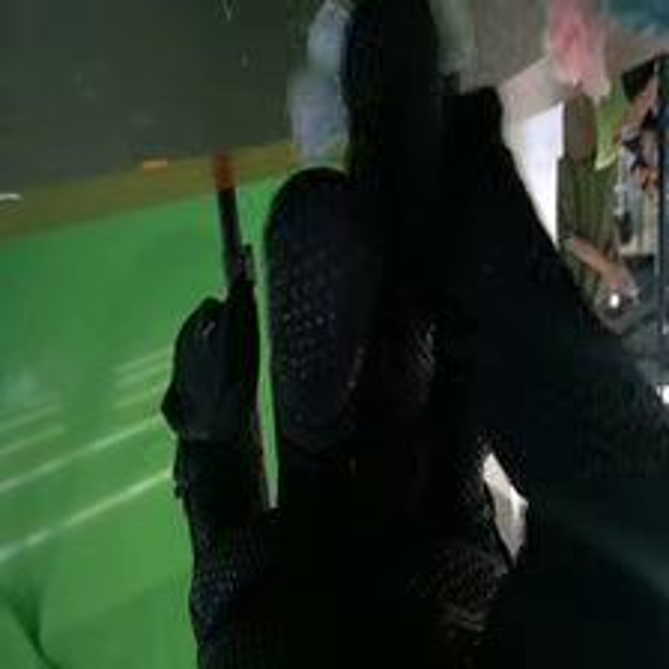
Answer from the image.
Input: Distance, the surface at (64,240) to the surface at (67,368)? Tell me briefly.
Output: Approximately 0.222 m.
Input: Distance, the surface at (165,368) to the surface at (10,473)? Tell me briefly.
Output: Approximately 0.435 m.
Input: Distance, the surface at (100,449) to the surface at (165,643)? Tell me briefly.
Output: Approximately 0.447 m.
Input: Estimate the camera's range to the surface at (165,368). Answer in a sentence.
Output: The depth is 1.138 m.
